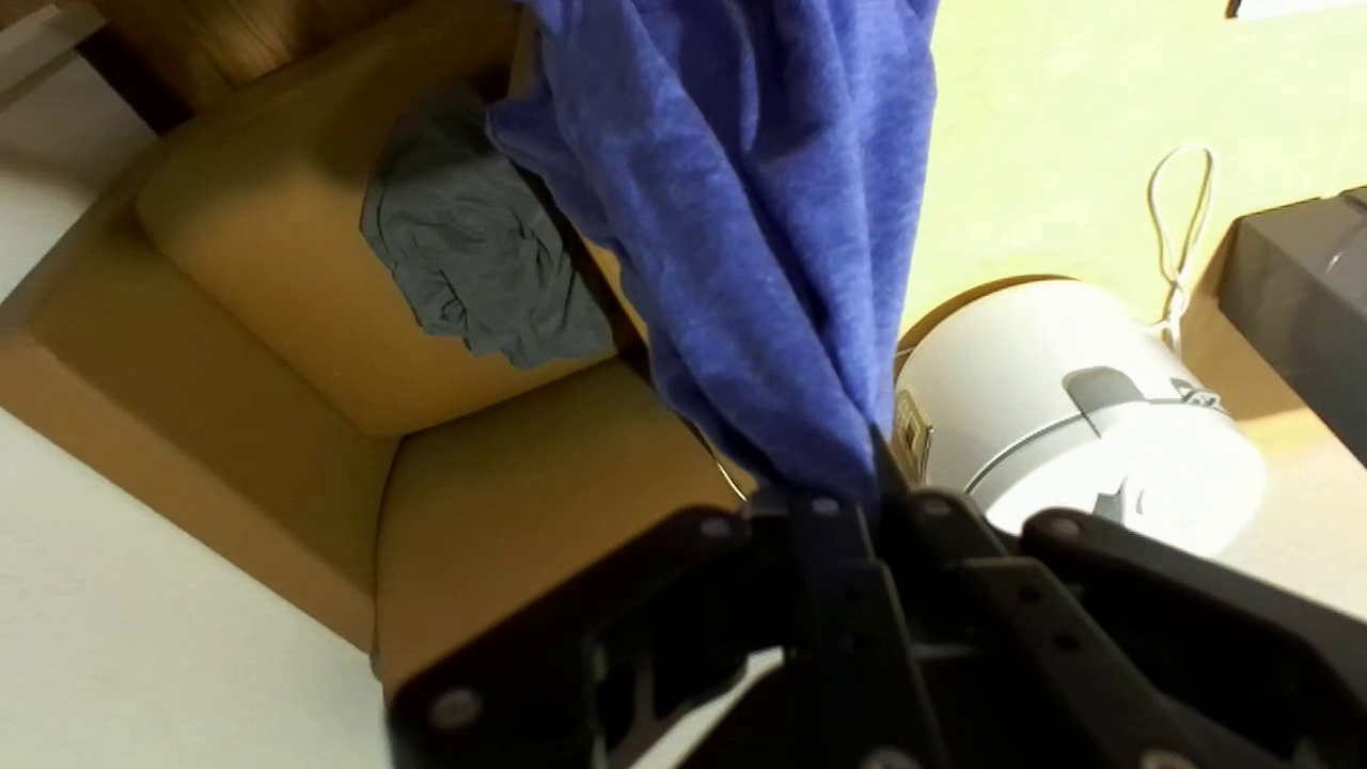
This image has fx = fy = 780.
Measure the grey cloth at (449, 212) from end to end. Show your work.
Real span: about 36.7 cm
Edges: (397, 125), (540, 363)
Apparent span = sqrt((540 - 397)^2 + (363 - 125)^2) = 278 px
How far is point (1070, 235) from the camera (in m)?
0.781
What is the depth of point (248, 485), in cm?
102.3
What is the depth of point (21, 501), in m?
0.851
